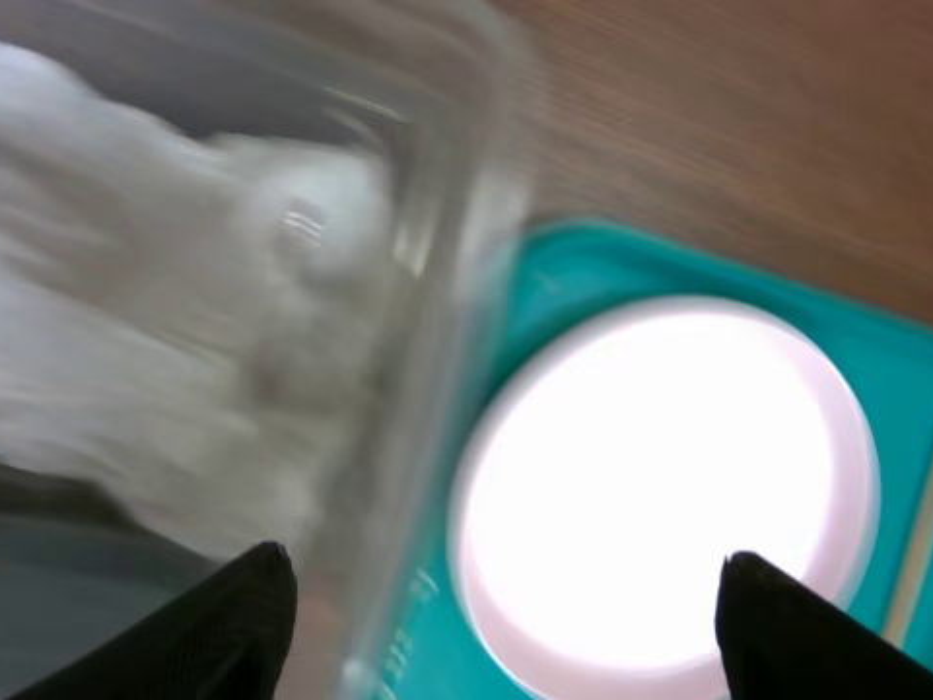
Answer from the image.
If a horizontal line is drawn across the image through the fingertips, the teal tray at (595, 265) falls above it.
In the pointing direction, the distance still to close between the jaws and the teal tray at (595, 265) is 171 mm.
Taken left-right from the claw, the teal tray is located 35 mm right.
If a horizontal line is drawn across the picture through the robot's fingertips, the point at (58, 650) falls below it.
